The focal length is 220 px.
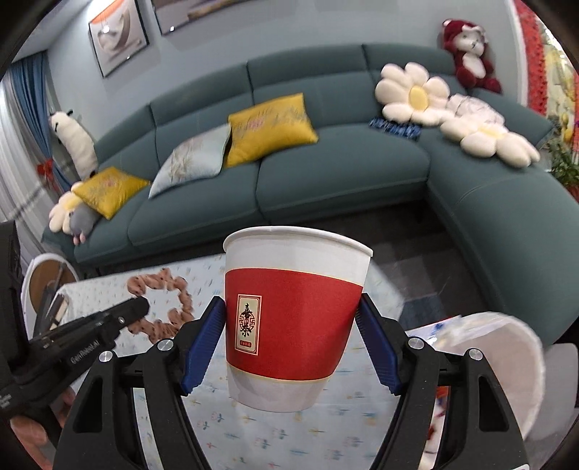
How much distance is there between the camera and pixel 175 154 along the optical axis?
3.207ft

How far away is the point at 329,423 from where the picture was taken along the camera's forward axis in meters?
0.220

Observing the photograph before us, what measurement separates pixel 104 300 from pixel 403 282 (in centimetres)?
106.4

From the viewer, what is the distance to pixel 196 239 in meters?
0.909

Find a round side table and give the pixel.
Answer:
(46, 278)

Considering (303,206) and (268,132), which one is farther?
(268,132)

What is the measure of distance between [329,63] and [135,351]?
1536 millimetres

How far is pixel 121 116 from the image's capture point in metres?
1.173

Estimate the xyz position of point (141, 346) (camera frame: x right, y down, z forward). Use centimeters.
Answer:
(-31.5, 21.8, 35.9)

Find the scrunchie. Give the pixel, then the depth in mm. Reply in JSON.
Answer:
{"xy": [159, 303], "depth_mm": 437}

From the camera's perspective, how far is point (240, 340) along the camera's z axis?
0.099 m

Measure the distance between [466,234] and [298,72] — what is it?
3.913 feet

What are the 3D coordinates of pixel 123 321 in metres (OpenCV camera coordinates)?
(-0.132, 0.062, 0.132)

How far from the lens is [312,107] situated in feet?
3.493

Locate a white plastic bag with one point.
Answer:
(495, 358)

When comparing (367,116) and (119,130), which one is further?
(119,130)

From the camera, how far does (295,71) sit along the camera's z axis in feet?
3.369

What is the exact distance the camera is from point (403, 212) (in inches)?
42.28

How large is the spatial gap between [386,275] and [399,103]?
3.059ft

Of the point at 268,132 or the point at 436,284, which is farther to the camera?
the point at 268,132
